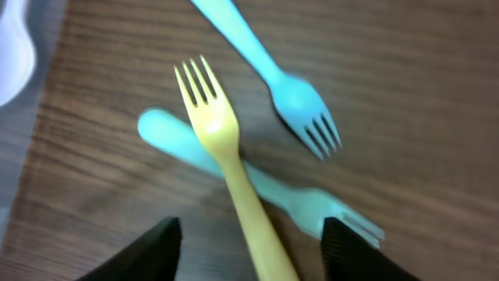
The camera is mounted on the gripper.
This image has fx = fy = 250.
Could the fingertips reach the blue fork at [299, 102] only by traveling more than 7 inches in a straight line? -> No
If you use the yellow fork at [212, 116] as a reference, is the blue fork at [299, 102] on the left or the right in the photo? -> Right
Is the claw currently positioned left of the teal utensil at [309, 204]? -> Yes
